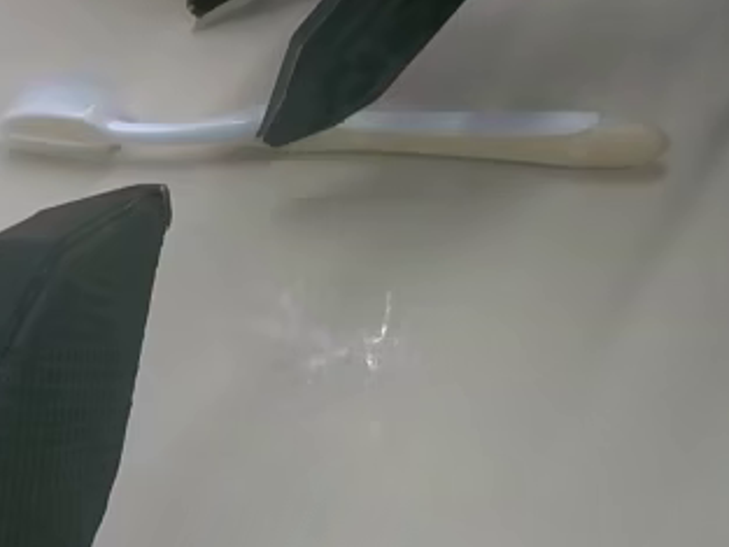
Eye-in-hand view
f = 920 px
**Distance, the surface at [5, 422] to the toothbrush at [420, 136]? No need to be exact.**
approx 20 centimetres

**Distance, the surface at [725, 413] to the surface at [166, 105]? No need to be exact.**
approx 17 centimetres

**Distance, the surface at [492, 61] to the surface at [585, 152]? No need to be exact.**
approx 5 centimetres

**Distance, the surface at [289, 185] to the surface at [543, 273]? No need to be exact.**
approx 7 centimetres

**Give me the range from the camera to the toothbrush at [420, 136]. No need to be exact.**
The toothbrush at [420, 136] sits about 25 centimetres away.

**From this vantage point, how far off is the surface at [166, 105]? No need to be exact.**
I'd say 27 centimetres.

